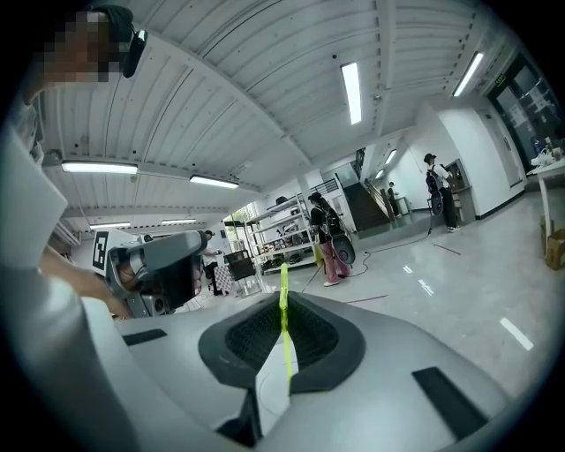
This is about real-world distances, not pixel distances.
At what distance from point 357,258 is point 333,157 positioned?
9.095ft

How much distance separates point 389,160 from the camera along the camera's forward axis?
394.0 cm

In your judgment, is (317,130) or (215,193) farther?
(215,193)

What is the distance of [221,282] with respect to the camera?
9.121 ft

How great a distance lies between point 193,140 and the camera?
5.810 ft

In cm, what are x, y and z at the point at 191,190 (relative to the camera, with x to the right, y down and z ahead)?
(-250.1, -96.8, 307.7)

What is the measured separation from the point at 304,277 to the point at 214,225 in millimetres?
4556

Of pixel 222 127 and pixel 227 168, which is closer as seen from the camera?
pixel 222 127

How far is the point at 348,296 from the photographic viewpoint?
162.6cm

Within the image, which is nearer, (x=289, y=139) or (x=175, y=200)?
(x=289, y=139)

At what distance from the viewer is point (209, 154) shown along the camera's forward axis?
2.253 meters

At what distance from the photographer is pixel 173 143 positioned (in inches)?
63.44

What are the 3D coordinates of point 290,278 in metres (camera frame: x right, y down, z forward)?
(0.149, 1.258, 3.089)

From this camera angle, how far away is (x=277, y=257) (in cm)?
440.6

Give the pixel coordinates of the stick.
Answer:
[283, 319]

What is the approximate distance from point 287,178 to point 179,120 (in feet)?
10.526

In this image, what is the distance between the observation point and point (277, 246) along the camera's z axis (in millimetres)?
4538

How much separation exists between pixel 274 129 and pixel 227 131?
0.817 meters
